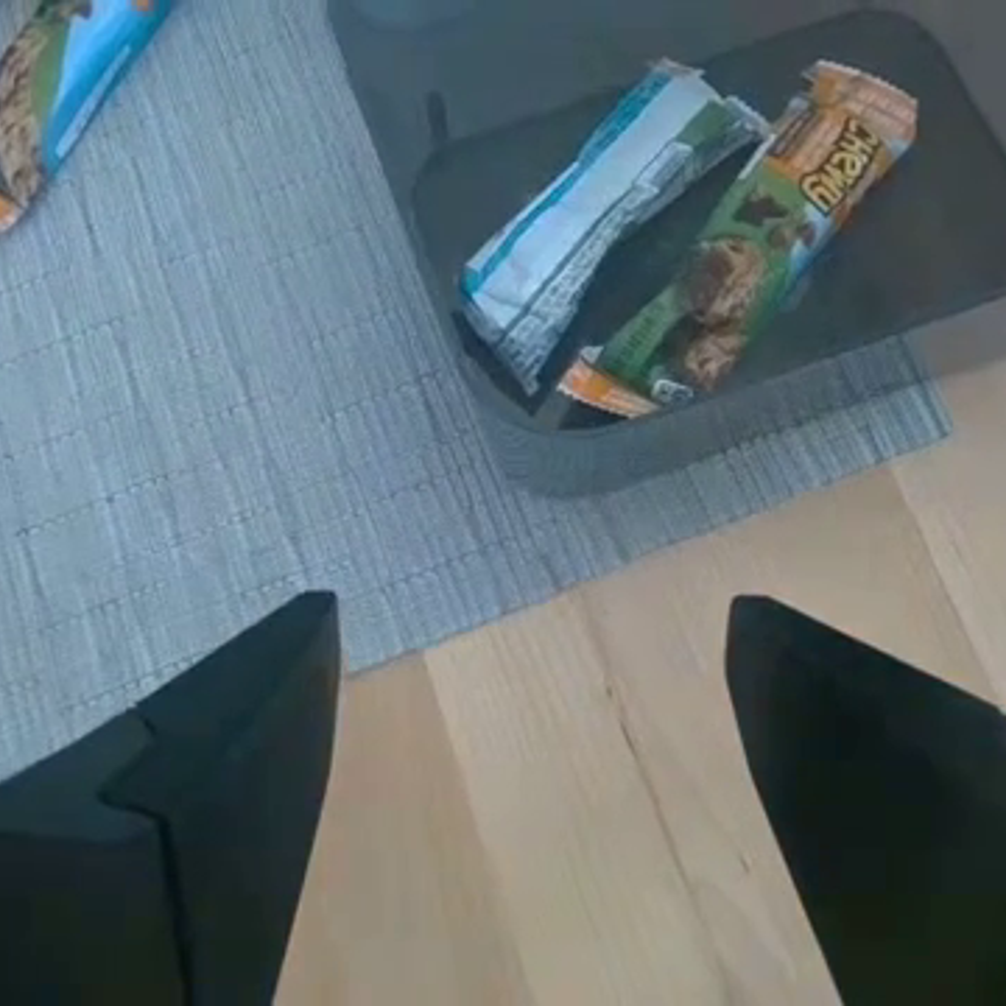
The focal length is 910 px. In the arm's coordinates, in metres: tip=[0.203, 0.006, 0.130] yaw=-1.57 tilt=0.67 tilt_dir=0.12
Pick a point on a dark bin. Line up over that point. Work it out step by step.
Dark bin: at (999, 169)
Spot straight below the gripper: (523, 731)
Offset right in the picture ≈ 0.145 m
Offset up in the picture ≈ 0.163 m
Picture right, in the arm's axes = (cos(yaw), sin(yaw)) = (cos(-1.57), sin(-1.57)) = (0.001, -1.000)
Picture up, in the arm's axes = (-sin(yaw), cos(yaw)) = (1.000, 0.001)
Move = offset right × picture right + offset up × picture up = 0.145 × (0.001, -1.000) + 0.163 × (1.000, 0.001) = (0.163, -0.145) m
Goal = tip + move = (0.203, 0.006) + (0.163, -0.145) = (0.366, -0.139) m
Length of the move = √(0.163² + (-0.145)²) = 0.218 m
Lined up to begin with (within 0.02 m)? 0.218 ≥ 0.02, so no
